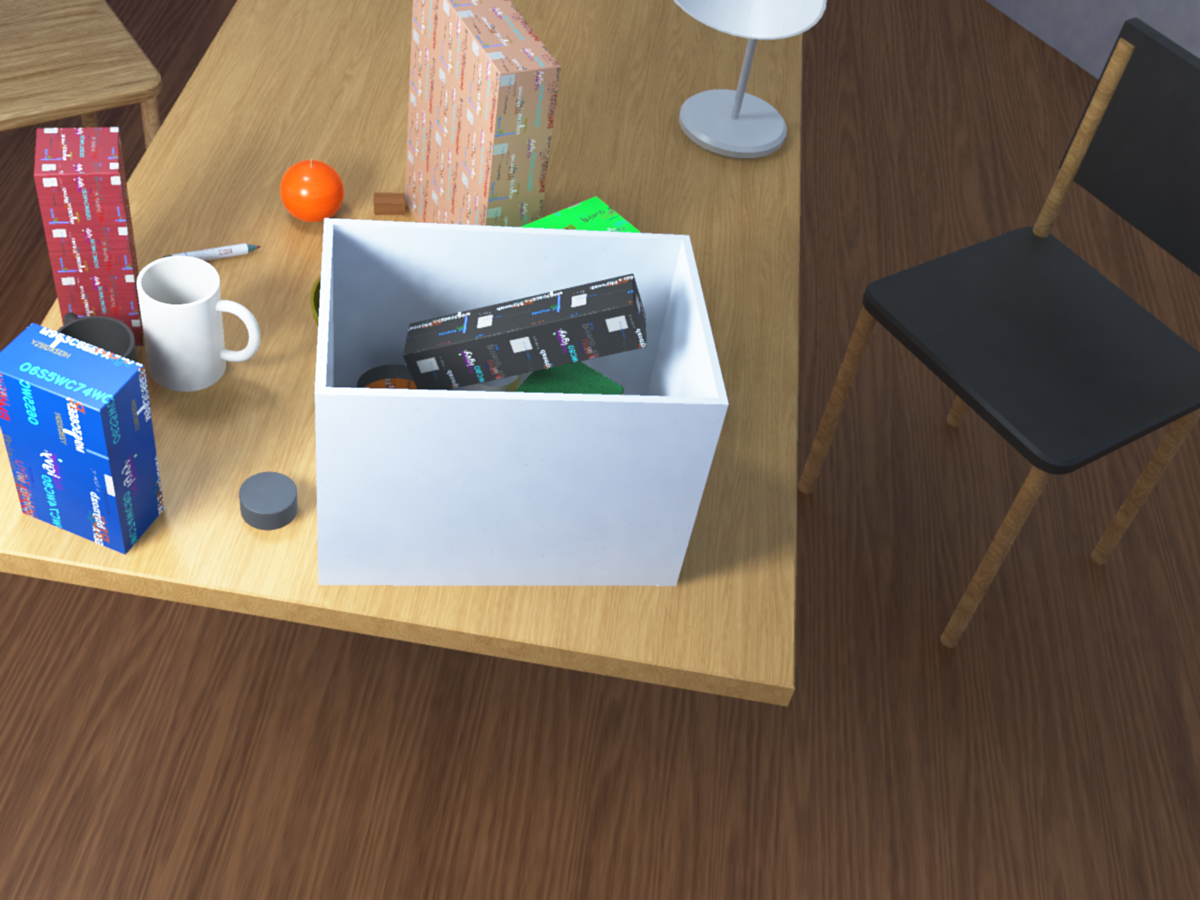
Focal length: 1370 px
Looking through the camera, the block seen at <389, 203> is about 1.46 m away.
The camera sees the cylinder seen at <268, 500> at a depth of 1.15 m.
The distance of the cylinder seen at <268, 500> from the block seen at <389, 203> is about 0.44 m.
